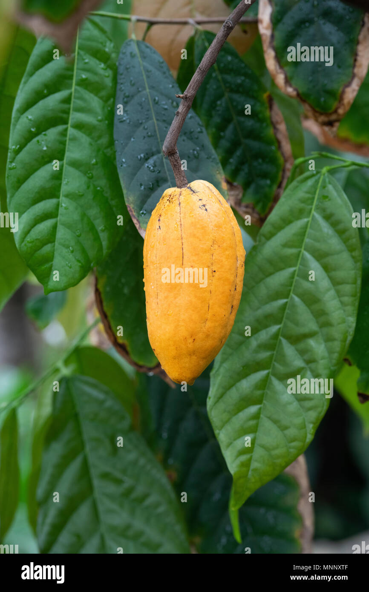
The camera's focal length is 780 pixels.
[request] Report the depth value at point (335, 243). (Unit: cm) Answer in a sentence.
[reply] The depth of point (335, 243) is 71.1 cm.
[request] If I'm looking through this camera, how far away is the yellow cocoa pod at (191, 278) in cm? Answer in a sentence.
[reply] Relative to the camera, the yellow cocoa pod at (191, 278) sits at a depth of 56.2 cm.
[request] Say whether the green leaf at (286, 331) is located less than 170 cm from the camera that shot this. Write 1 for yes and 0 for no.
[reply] 1
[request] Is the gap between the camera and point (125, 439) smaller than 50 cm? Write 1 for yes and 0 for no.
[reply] 0
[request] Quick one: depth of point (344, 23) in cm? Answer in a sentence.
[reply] The range from the camera to point (344, 23) is 74.1 cm.
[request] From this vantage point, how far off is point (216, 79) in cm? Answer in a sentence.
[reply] From where the picture was taken, point (216, 79) is about 78.7 cm away.
